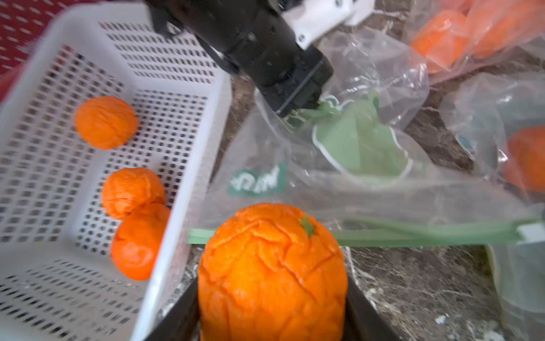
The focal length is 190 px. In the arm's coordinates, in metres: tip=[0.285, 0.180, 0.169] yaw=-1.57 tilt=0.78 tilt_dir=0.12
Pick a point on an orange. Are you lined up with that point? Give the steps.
Orange: pixel (272, 272)
Going straight down, the gripper lands at: (273, 278)
Error right in the image ≈ 0.003 m
Error up in the image ≈ 0.008 m
Image right, in the arm's axes = (cos(yaw), sin(yaw)) = (cos(-1.57), sin(-1.57)) = (0.001, -1.000)
Image up, in the arm's axes = (-sin(yaw), cos(yaw)) = (1.000, 0.001)
Move = error right × image right + error up × image up = 0.003 × (0.001, -1.000) + 0.008 × (1.000, 0.001) = (0.008, -0.003) m
Goal = tip + move = (0.285, 0.180) + (0.008, -0.003) = (0.293, 0.177) m
Distance to move = √(0.008² + (-0.003)²) = 0.009 m
Lined up (within 0.02 m)? 0.009 < 0.02, so yes
